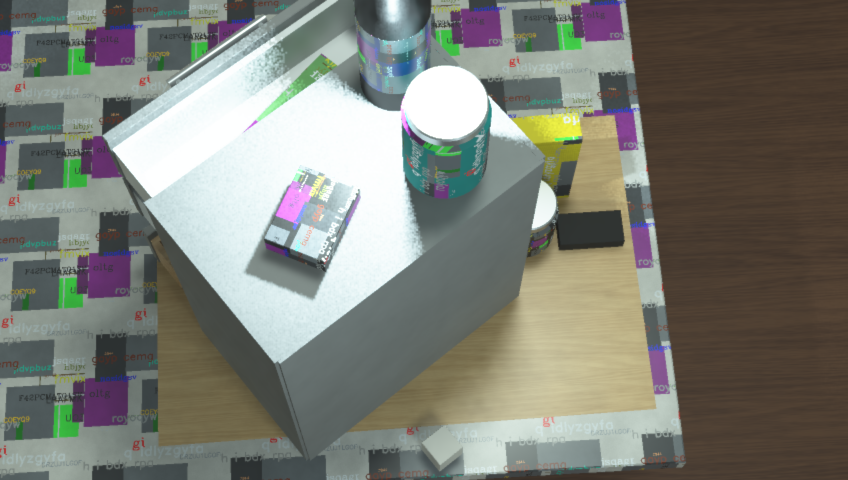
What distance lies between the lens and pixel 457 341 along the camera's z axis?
184.7 centimetres

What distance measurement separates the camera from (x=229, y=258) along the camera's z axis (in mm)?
1449

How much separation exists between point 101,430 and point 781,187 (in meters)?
1.553

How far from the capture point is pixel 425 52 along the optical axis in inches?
56.33

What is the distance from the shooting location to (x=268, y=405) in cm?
175.3

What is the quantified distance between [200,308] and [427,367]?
0.326 m

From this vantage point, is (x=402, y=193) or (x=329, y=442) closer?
(x=402, y=193)

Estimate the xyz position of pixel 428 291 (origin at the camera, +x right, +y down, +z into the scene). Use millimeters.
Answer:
(5, 58, 1572)

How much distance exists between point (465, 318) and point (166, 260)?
392 millimetres

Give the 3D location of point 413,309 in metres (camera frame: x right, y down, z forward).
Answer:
(-0.012, 0.078, 1.586)

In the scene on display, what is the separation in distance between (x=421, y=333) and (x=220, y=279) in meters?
0.332

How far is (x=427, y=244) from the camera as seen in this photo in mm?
1455

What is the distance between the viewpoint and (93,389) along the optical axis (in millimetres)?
1835

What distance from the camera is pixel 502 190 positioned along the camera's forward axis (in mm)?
1479

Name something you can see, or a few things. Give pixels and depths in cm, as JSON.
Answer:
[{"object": "box", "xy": [312, 218], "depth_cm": 143.5}]

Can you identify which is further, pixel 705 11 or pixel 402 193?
pixel 705 11

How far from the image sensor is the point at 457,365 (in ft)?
6.063

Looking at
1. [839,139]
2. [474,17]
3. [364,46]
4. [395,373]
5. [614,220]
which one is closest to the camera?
[364,46]
